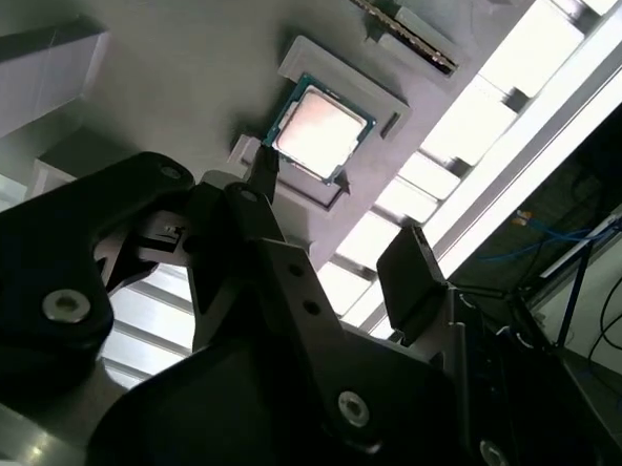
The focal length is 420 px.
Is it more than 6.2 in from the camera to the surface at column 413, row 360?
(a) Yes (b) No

b

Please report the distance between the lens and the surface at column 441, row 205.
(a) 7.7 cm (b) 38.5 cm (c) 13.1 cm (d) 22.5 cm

d

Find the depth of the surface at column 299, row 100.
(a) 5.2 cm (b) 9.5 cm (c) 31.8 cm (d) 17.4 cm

d

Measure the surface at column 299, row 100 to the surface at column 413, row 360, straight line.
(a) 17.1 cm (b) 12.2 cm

b

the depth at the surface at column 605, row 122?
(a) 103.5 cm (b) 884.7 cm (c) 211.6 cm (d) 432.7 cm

a

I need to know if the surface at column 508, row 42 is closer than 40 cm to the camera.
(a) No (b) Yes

b

